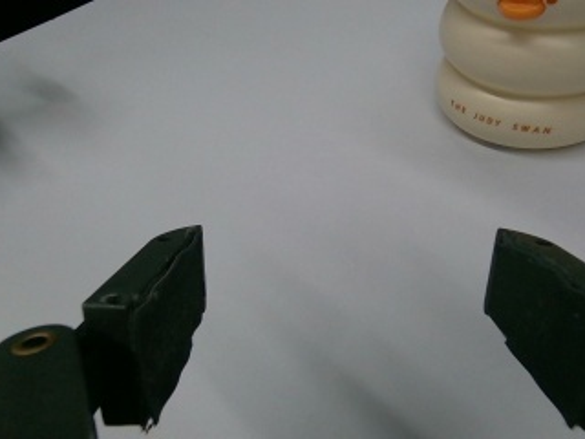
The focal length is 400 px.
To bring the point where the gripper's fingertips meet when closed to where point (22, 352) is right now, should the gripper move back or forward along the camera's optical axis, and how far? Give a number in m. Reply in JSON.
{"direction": "back", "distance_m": 0.050}

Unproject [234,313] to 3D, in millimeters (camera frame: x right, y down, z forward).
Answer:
(-26, 43, 182)

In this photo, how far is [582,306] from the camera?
66 mm

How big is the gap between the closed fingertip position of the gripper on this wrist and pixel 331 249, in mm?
83

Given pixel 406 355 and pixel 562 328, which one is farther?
pixel 406 355

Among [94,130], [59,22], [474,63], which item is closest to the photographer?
[474,63]

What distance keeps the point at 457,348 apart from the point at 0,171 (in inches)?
13.14

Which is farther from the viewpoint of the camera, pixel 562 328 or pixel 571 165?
pixel 571 165

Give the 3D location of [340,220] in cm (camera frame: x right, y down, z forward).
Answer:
(2.5, 0.0, 20.5)

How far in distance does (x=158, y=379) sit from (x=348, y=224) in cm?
14.3

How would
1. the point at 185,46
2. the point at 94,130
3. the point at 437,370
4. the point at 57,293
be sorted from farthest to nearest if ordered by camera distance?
the point at 185,46, the point at 94,130, the point at 57,293, the point at 437,370

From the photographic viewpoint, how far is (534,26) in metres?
0.160

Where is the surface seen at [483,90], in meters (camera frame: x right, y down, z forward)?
(0.096, -0.065, 0.196)

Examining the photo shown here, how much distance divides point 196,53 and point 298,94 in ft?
0.455

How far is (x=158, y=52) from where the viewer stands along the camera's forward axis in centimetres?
39.1

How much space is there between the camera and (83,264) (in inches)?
8.77

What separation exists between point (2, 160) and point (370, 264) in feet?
0.980

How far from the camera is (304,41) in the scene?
346mm

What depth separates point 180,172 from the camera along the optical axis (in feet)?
0.848

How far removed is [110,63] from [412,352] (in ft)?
1.282

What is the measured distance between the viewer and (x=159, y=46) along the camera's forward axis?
39.8 cm

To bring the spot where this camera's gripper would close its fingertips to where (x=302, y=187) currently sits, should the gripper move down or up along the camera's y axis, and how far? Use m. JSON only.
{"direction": "up", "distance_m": 0.025}

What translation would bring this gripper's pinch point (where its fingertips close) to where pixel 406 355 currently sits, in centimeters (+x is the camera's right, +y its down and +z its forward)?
(3.2, 4.7, 4.1)

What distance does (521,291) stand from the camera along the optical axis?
0.082 meters

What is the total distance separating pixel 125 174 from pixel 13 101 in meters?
0.203

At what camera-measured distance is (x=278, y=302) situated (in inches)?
7.12
